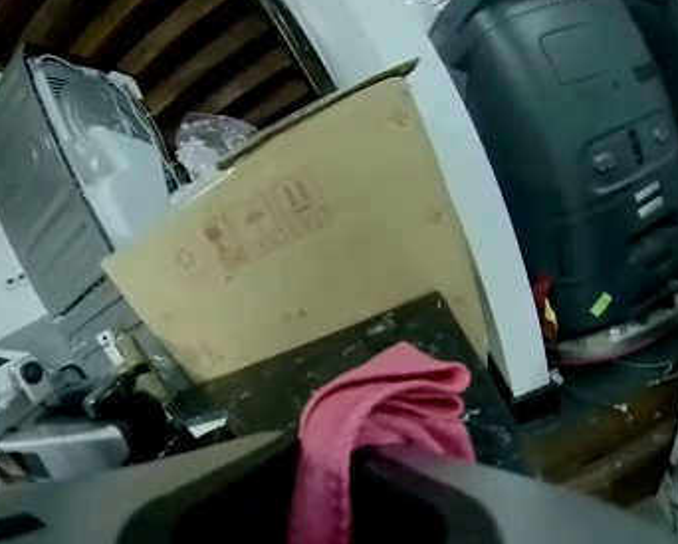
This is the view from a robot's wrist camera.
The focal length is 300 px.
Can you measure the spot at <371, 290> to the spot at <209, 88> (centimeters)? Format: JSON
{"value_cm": 198.5}
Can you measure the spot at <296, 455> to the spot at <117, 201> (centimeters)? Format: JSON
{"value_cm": 92.4}
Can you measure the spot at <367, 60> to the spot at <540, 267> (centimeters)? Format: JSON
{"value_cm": 65.4}
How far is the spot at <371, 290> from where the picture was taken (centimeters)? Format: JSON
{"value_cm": 39.5}
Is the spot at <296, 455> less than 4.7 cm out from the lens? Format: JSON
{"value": false}
